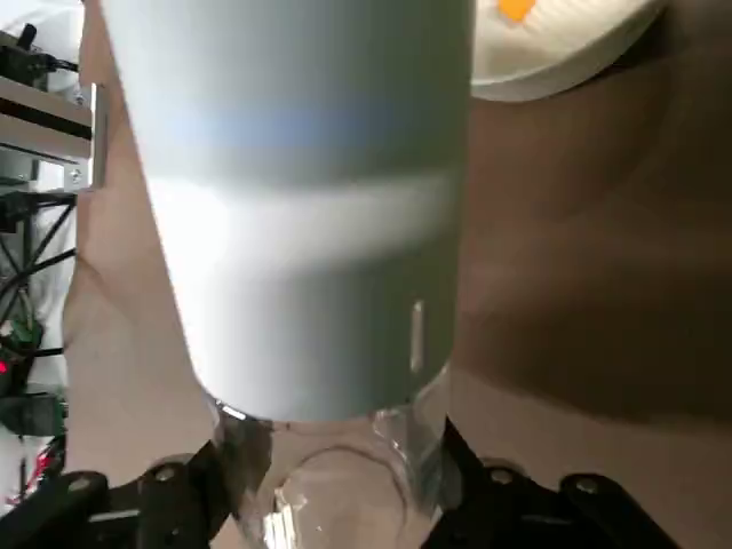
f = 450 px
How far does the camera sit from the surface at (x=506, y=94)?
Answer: Roughly 16.6 cm.
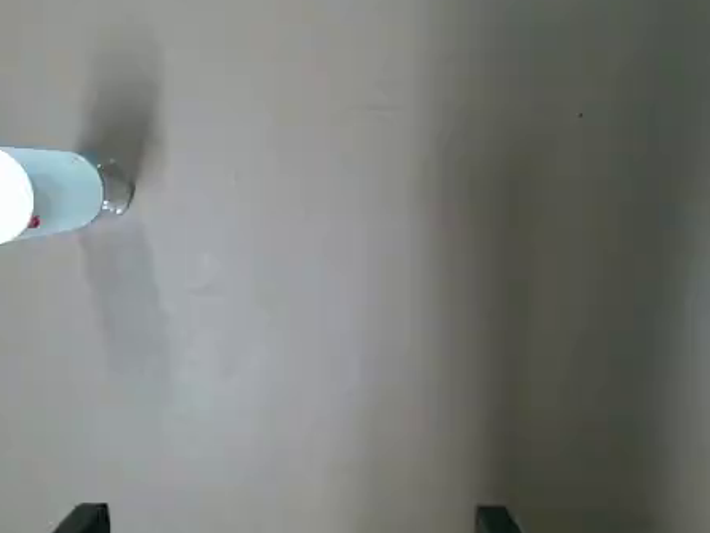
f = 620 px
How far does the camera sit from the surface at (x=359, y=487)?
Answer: Roughly 59.1 cm.
